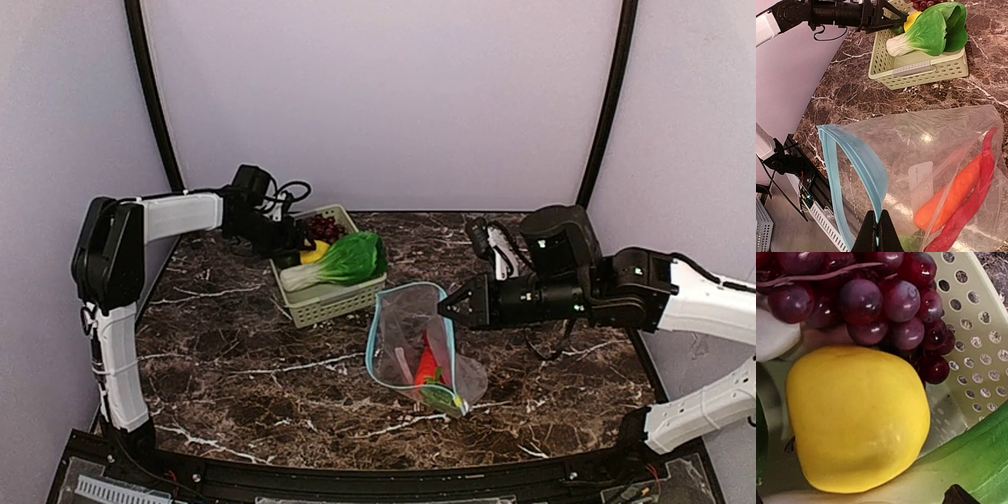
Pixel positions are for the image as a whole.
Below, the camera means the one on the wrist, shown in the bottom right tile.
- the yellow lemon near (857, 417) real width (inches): 2.5
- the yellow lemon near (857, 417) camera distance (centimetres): 10.7
